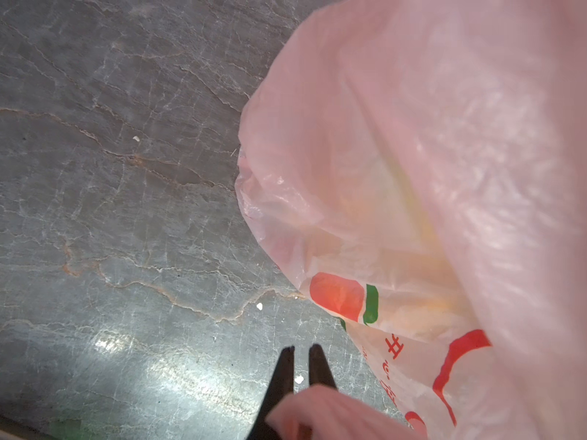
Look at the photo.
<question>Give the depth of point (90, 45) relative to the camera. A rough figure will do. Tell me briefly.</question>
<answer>The depth of point (90, 45) is 24 cm.</answer>
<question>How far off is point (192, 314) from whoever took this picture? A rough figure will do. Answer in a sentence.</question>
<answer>From the look of it, point (192, 314) is 23 cm from the camera.</answer>
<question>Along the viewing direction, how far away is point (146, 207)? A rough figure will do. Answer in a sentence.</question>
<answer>From the look of it, point (146, 207) is 23 cm from the camera.</answer>
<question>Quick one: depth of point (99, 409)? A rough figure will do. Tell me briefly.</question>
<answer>Along the camera's viewing axis, point (99, 409) is 21 cm out.</answer>
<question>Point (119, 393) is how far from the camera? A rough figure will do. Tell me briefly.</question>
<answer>Point (119, 393) sits 21 cm from the camera.</answer>
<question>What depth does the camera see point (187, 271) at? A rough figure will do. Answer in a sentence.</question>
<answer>In this image, the depth of point (187, 271) is roughly 24 cm.</answer>
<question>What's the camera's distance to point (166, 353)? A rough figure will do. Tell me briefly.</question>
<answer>From the lens, point (166, 353) is about 22 cm away.</answer>
